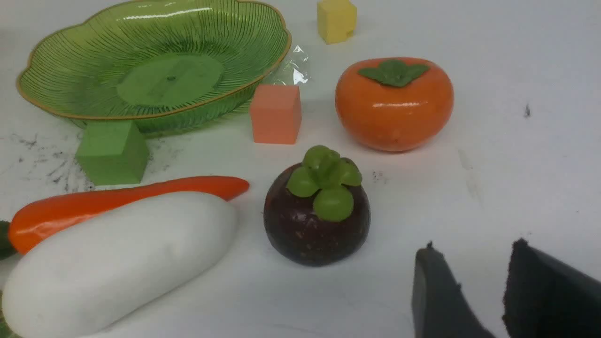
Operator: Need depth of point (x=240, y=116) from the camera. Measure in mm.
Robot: Close to 375 mm.
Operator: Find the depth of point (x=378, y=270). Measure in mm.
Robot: That's 254 mm.
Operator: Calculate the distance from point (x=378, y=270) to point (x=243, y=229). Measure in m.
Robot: Looks like 0.092 m.
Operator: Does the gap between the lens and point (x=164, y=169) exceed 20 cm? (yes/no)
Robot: yes
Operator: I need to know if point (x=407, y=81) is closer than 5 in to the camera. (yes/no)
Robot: no
